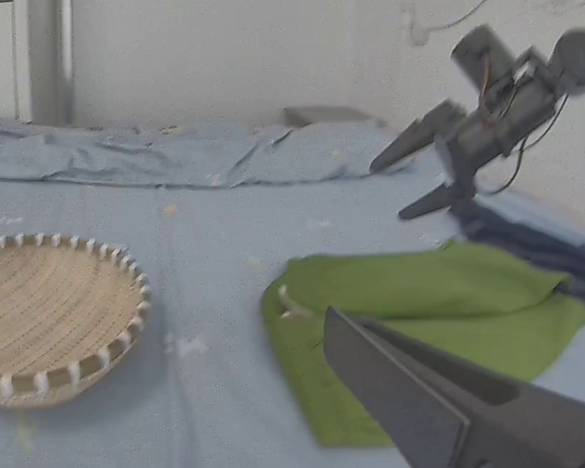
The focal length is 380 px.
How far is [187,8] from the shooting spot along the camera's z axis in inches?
61.87

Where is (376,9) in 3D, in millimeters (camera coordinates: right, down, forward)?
(483, -1062, 1739)

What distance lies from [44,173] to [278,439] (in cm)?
75.5

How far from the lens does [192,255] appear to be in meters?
0.625

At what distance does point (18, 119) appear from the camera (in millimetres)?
1086

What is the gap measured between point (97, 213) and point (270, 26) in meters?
1.517

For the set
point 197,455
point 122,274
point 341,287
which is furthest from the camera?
point 341,287

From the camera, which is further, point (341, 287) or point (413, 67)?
point (413, 67)

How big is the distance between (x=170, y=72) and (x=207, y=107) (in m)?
0.267

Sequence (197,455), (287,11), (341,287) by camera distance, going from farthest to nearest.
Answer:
(287,11), (341,287), (197,455)

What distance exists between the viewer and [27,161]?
2.463 feet

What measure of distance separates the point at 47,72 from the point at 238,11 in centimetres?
99.0

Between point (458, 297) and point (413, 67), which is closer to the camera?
point (458, 297)

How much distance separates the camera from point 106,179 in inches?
32.22

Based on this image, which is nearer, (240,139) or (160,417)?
(160,417)

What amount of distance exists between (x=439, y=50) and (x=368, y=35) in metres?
0.600

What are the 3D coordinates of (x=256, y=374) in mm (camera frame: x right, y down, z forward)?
(-34, 159, 437)

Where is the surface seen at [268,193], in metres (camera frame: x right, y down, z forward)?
(-0.054, -0.094, 0.910)

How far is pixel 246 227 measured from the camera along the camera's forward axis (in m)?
0.748

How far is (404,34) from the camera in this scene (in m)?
1.525

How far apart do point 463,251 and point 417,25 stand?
1130 millimetres

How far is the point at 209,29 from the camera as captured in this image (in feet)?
5.448

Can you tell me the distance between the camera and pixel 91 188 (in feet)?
2.543
